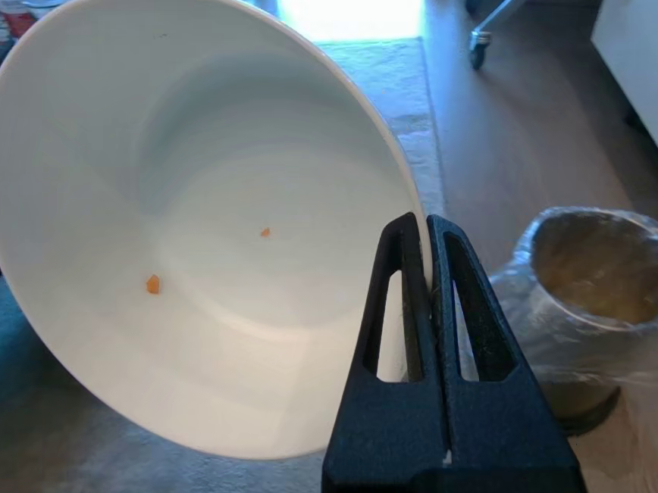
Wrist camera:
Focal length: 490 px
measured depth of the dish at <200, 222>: 168mm
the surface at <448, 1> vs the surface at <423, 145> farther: the surface at <448, 1>
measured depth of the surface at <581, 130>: 1218mm
